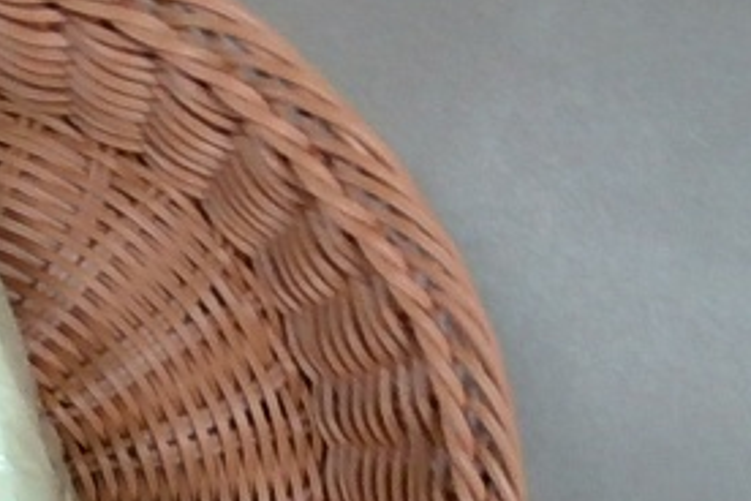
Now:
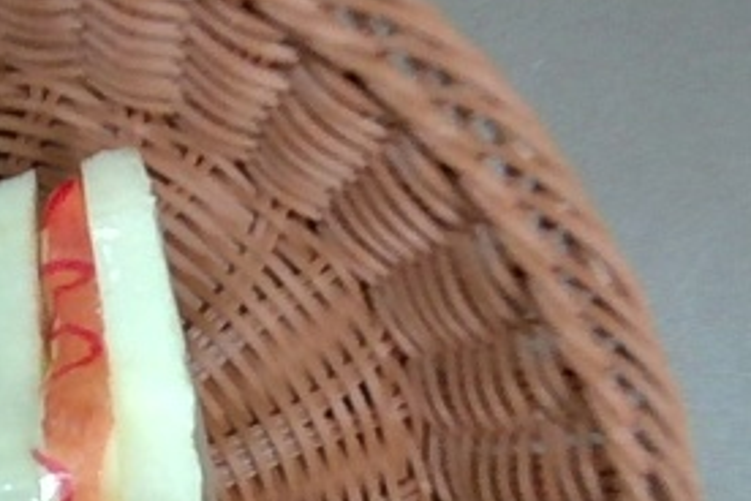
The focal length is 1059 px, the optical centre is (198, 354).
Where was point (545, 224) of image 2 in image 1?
[302, 113]
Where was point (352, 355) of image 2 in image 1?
[198, 263]
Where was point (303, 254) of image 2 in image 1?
[137, 185]
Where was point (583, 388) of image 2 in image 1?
[362, 247]
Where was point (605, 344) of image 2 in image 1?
[375, 206]
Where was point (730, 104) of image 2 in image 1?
out of view
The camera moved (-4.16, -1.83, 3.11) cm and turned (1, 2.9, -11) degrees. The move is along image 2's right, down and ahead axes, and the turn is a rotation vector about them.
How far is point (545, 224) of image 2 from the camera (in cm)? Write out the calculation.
Same point in image 1: (302, 113)
Lens distortion: small
Corrected for the turn = (302, 113) rotated by (-1, -2.9, 11) degrees = (290, 152)
Shift in x = 290 − 545 = -255 px
Pixels from centre = 290 − 198 = 92 px
Depth = (focal length × move right − pixels from centre × move ahead) ÷ shift = (1059 × (-4.16) − 92 × 3.11) ÷ (-255) = (-4405.44 − 286.12) ÷ (-255) = -4691.56 ÷ (-255) = 18.4 cm
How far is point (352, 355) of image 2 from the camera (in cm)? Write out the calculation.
Same point in image 1: (198, 263)
Lens distortion: small
Corrected for the turn = (198, 263) rotated by (-1, -2.9, 11) degrees = (160, 278)
Shift in x = 160 − 352 = -192 px
Pixels from centre = 160 − 198 = -38 px
Depth = (focal length × move right − pixels from centre × move ahead) ÷ shift = (1059 × (-4.16) − (-38) × 3.11) ÷ (-192) = (-4405.44 − (-118.18)) ÷ (-192) = -4287.26 ÷ (-192) = 22.3 cm
